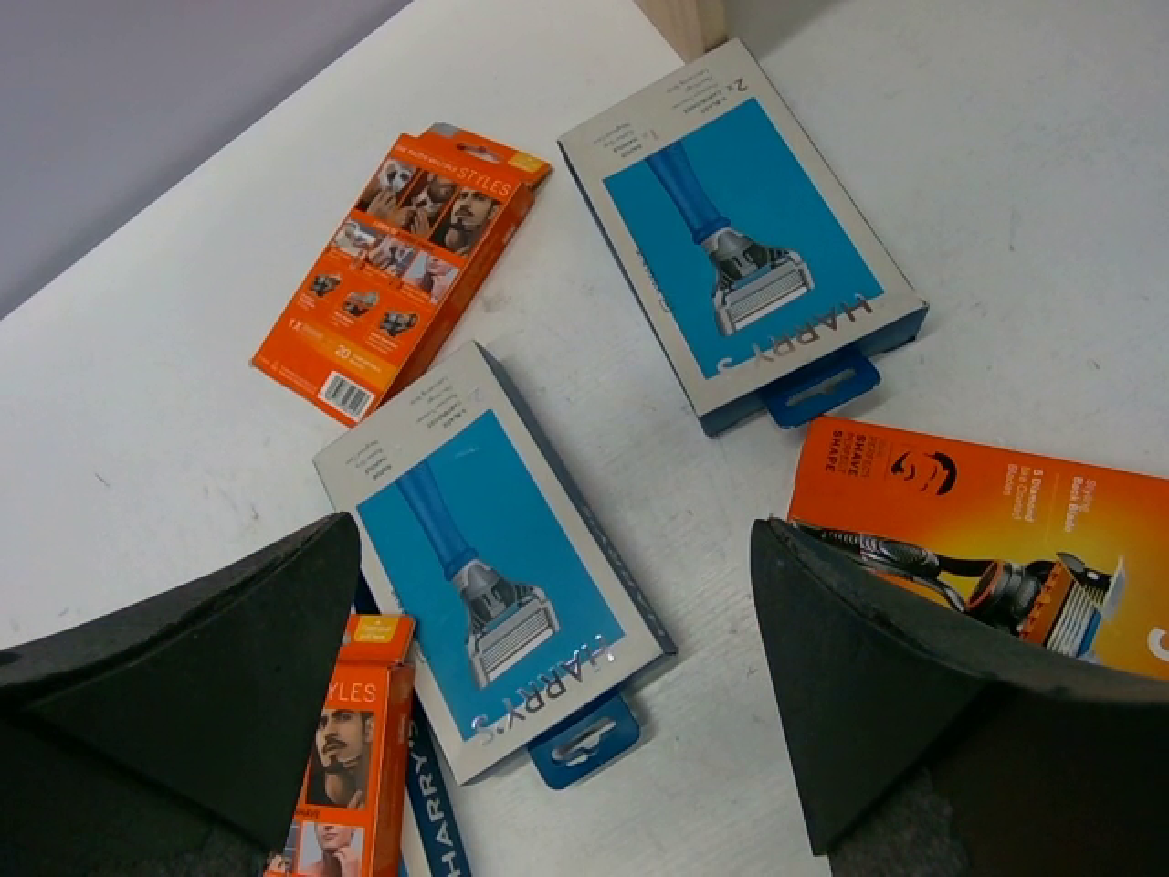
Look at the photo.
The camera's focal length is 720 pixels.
**Question:** In standard image coordinates, where y grows downward, which of the orange pack or the light-blue card at (484, 585) has the larger y value?
**Answer:** the light-blue card

**Question:** Suppose a fan blew on the orange pack from the side that faces the centre of the picture. Which way would it get pushed, left or right?
**Answer:** left

**Question:** If you guide a person facing the camera toward the orange pack by clock directions, with 12 straight ahead, is it closer to 3 o'clock or 9 o'clock?
**Answer:** 3 o'clock

